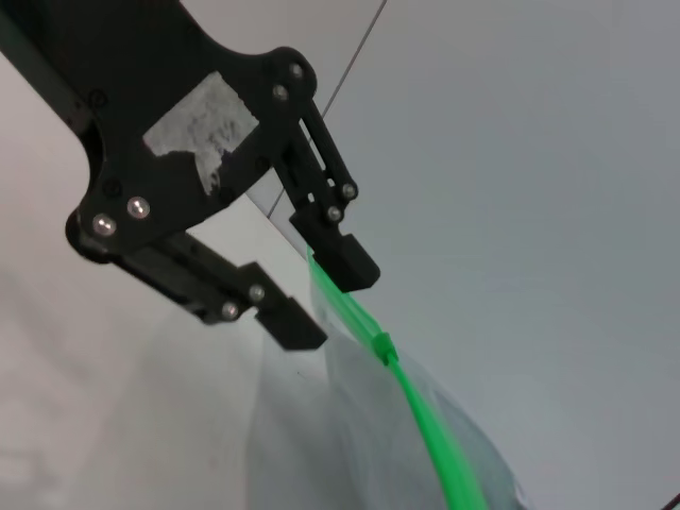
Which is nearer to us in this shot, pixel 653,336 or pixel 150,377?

From the camera's viewpoint, the closer of pixel 653,336 and pixel 150,377 is pixel 150,377.

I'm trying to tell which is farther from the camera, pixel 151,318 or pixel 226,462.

Of the two, pixel 151,318 and pixel 226,462, the farther is pixel 151,318.

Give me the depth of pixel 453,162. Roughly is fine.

From the viewpoint of this photo, pixel 453,162 is 50 cm away.

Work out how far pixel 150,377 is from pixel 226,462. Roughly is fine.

Pixel 226,462 lies at a distance from pixel 150,377 of about 6 cm.

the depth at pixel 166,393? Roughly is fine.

From the viewpoint of this photo, pixel 166,393 is 34 cm away.

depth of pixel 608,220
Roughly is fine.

From where the picture was taken, pixel 608,220 is about 42 cm away.

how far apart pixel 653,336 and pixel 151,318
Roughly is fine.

Pixel 653,336 and pixel 151,318 are 31 cm apart.

